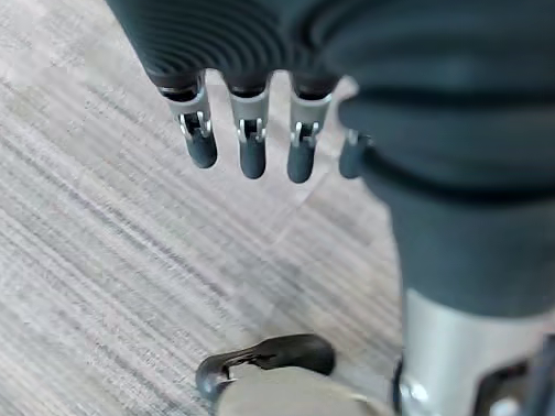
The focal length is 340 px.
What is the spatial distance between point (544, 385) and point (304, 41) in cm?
30.4

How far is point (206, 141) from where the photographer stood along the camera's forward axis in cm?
19.9

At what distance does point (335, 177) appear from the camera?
1.682 ft

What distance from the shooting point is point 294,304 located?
46.3 centimetres

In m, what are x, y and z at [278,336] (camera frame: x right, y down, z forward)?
(0.001, 0.172, 0.452)

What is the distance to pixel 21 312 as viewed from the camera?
457 mm

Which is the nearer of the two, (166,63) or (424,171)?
(424,171)

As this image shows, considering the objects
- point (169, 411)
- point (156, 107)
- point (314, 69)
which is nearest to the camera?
point (314, 69)

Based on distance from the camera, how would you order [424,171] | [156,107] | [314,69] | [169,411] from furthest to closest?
[156,107] > [169,411] > [314,69] > [424,171]

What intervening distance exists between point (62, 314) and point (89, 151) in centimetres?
22.5

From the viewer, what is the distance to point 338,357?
0.44 meters

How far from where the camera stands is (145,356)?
0.45m

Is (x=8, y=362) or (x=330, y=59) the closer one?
(x=330, y=59)

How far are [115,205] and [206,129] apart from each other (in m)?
0.37

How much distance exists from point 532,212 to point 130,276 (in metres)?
0.49

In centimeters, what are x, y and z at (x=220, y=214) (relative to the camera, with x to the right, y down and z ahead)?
(-8.0, 0.9, 49.7)

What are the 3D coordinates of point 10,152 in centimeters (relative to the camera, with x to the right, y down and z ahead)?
(-37.2, -7.6, 51.8)

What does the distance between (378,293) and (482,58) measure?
458mm

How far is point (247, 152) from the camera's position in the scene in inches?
7.65

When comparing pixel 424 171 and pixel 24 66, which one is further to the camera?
pixel 24 66

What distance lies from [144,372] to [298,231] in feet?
0.88

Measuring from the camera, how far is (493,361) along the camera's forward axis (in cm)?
6.5

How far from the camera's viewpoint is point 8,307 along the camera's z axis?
0.46 metres
